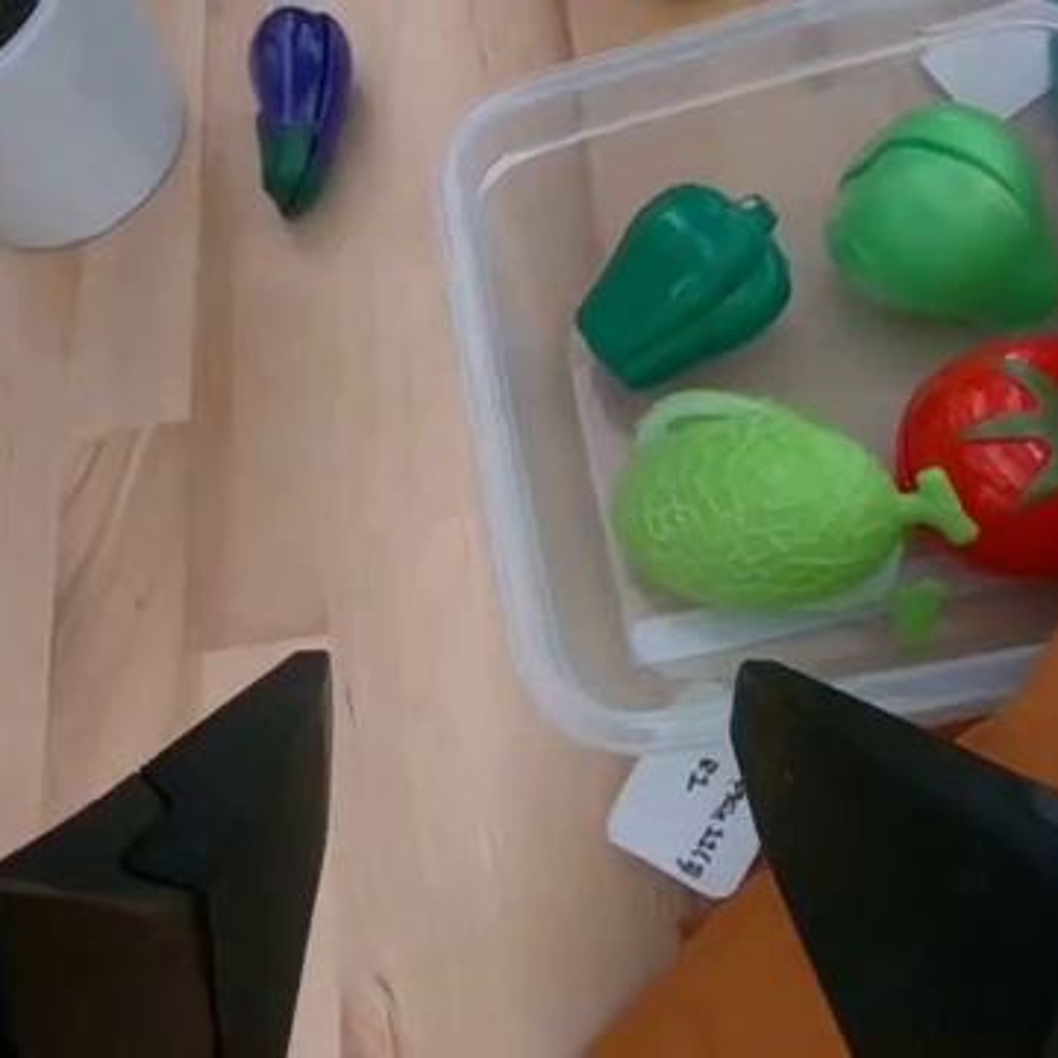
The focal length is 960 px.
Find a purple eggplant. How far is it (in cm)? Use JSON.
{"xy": [301, 42], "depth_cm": 31.8}
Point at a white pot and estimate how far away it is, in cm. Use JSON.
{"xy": [45, 133], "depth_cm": 31.0}
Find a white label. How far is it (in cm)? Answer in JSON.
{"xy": [680, 827], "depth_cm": 22.8}
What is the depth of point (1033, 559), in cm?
20.6
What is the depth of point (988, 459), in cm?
20.3
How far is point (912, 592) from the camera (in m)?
0.225
